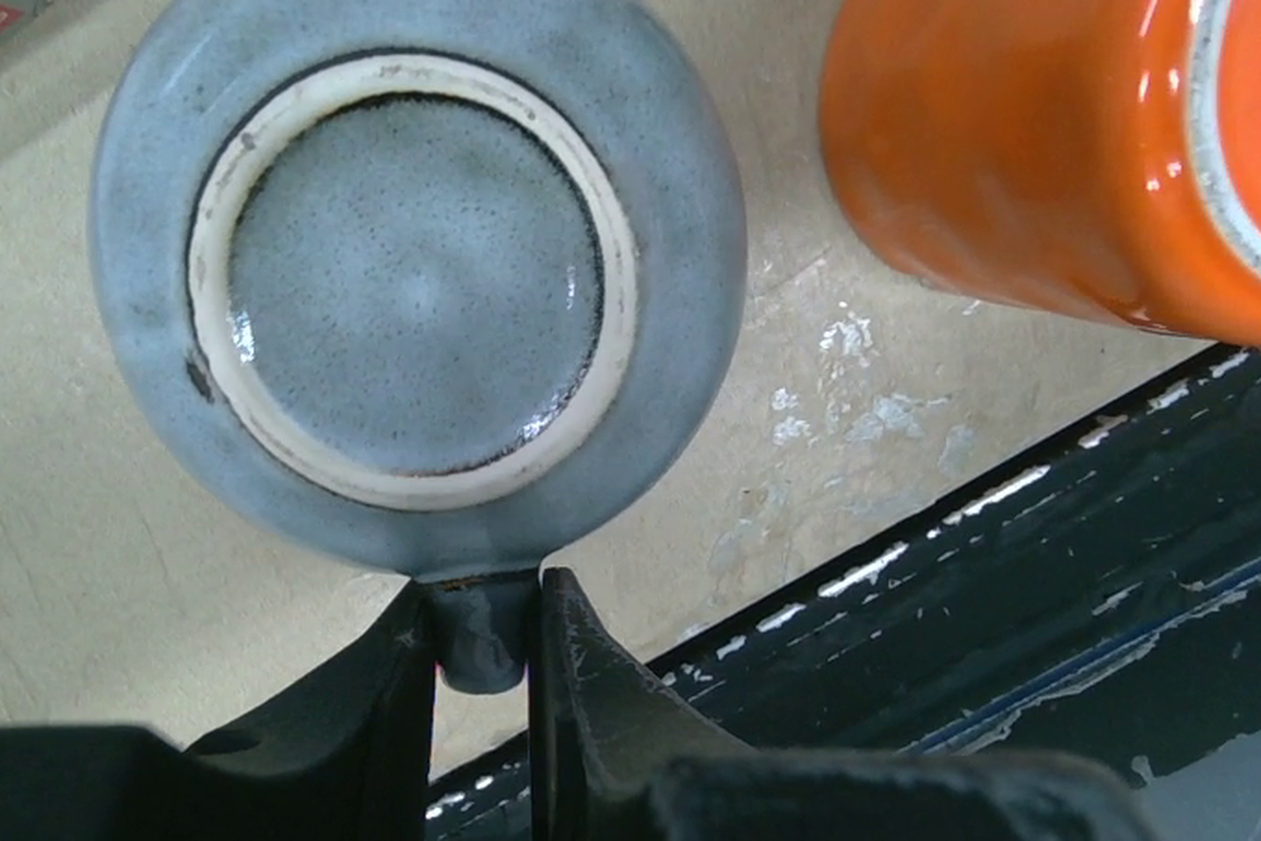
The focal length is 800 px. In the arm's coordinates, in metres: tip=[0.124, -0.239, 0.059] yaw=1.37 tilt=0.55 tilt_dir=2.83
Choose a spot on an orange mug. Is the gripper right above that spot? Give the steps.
Orange mug: at (1071, 138)
Where the gripper would land: (500, 586)
Offset right in the image ≈ 0.076 m
Offset up in the image ≈ 0.076 m
Image right, in the arm's axes = (cos(yaw), sin(yaw)) = (cos(1.37), sin(1.37)) = (0.199, 0.980)
Image up, in the arm's axes = (-sin(yaw), cos(yaw)) = (-0.980, 0.199)
Move = offset right × image right + offset up × image up = 0.076 × (0.199, 0.980) + 0.076 × (-0.980, 0.199) = (-0.059, 0.090) m
Target = tip + move = (0.124, -0.239) + (-0.059, 0.090) = (0.065, -0.149) m
Distance to move = √((-0.059)² + 0.090²) = 0.108 m
Lined up (within 0.02 m)? 0.108 ≥ 0.02, so no
